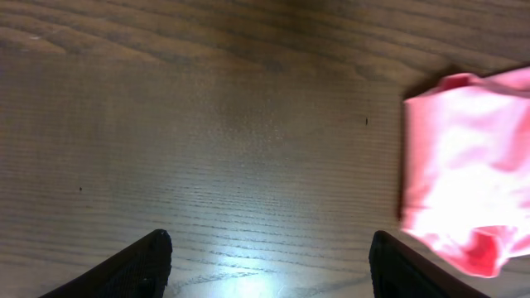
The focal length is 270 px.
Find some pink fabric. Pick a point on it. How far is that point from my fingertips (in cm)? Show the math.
Where the fingertips would meet: at (264, 245), depth ~ 9.5 cm
Pink fabric: at (466, 210), depth ~ 24.7 cm
Ahead = object depth - fingertip depth = 24.7 - 9.5 = 15.2 cm
Right of the fingertips ~ 18.6 cm
Down from the fingertips ~ 2.3 cm
Distance = sqrt(ahead**2 + right**2 + down**2) = sqrt(15.2**2 + 18.6**2 + 2.3**2) = 24.1 cm
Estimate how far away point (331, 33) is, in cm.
22.9
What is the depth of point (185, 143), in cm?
22.8
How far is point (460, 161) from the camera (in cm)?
23.9
